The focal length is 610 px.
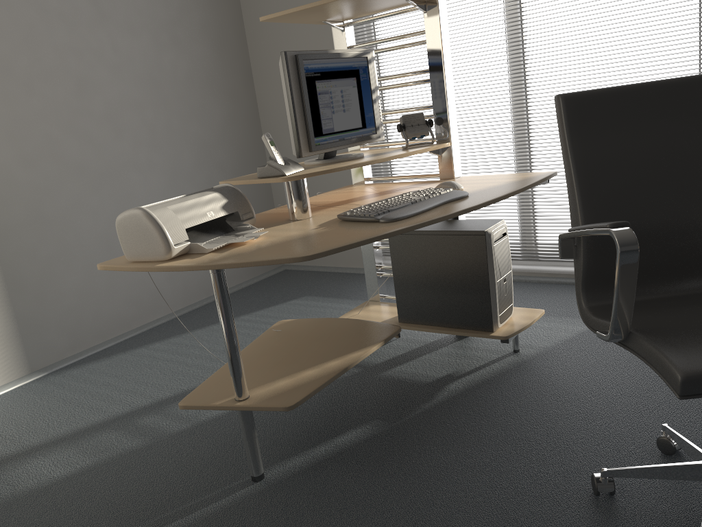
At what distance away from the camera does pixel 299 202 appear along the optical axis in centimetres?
211

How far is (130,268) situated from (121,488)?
75cm

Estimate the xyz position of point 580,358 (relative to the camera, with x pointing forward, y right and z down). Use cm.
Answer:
(243, 92, 38)

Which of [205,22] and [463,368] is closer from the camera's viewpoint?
[463,368]

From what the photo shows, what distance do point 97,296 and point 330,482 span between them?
6.66ft

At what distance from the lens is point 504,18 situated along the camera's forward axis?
3.21 m

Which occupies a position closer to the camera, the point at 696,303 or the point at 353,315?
the point at 696,303

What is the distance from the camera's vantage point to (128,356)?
10.4 feet

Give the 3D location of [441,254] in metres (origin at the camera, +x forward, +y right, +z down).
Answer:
(2.49, 0.37, -0.04)

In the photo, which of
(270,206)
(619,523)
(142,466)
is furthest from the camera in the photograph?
(270,206)

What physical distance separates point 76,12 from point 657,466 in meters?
3.29

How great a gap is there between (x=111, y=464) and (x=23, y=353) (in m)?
1.20

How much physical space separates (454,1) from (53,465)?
3043mm

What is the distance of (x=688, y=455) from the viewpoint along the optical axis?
163cm

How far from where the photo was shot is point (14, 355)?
9.74ft

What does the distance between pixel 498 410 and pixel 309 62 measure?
1416mm

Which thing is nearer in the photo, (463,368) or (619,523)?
(619,523)

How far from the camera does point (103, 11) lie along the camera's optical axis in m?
3.29

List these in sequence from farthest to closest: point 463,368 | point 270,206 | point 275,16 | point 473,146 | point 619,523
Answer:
point 270,206 → point 473,146 → point 463,368 → point 275,16 → point 619,523

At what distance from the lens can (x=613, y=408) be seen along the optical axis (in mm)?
2037

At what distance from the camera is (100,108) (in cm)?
329

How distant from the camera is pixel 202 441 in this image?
2.20 m

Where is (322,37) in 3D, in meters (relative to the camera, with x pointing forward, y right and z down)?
(3.80, -0.18, -1.41)
